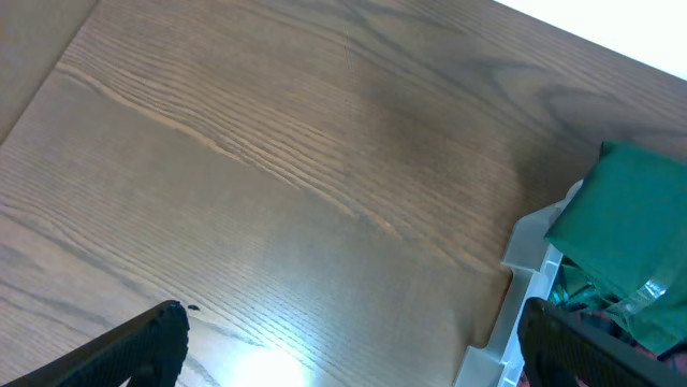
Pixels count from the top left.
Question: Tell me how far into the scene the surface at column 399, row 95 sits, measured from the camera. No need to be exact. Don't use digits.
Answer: Forty-six centimetres

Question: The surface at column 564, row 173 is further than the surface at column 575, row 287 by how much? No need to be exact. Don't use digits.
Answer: Ten centimetres

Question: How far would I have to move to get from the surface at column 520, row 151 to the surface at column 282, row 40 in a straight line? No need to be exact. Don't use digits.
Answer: Thirty-five centimetres

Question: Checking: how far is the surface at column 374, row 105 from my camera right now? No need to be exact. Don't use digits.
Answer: Forty-six centimetres

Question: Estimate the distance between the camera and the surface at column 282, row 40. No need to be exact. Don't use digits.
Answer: Forty-eight centimetres

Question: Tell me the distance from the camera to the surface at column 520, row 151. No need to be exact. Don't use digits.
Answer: Forty-five centimetres

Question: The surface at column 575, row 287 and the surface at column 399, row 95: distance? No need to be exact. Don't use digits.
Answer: Thirty centimetres

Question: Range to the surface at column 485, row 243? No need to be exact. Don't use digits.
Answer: Forty-three centimetres

